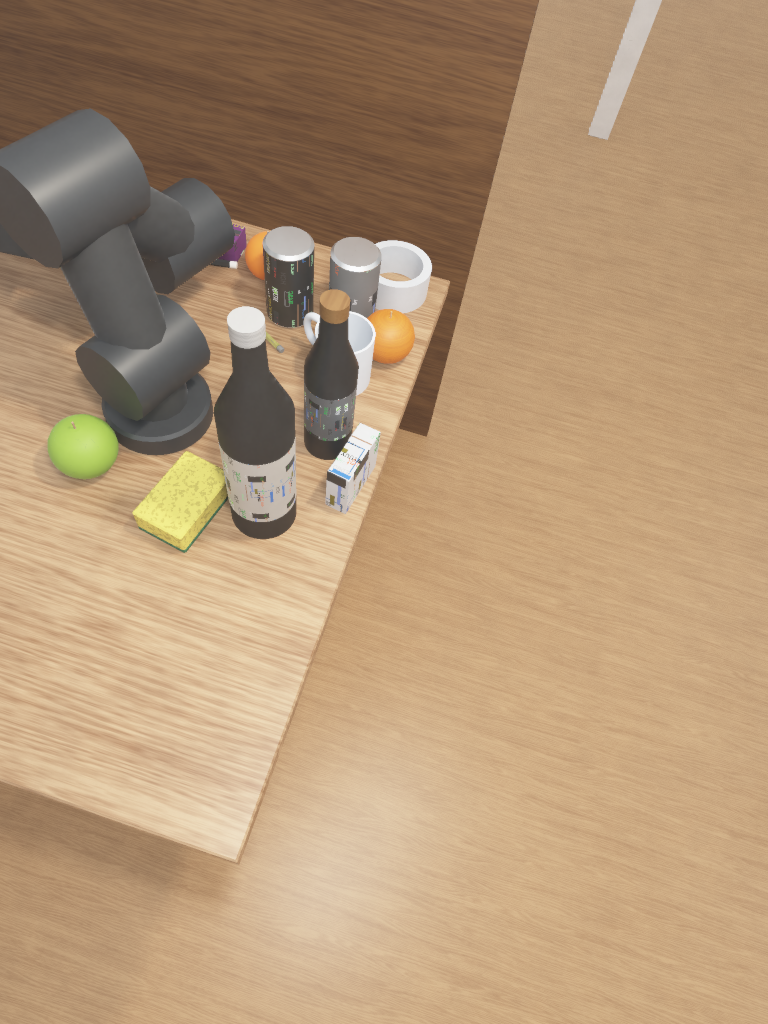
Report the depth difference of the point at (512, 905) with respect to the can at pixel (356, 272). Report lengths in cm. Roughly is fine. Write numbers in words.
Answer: thirty-nine centimetres
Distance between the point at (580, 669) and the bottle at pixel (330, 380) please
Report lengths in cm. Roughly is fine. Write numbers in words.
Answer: one hundred three centimetres
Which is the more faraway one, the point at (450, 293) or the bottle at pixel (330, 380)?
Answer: the point at (450, 293)
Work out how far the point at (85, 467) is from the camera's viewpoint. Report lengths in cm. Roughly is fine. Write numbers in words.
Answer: seventy-six centimetres
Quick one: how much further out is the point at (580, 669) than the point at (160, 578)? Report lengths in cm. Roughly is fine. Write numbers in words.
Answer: seventy-five centimetres
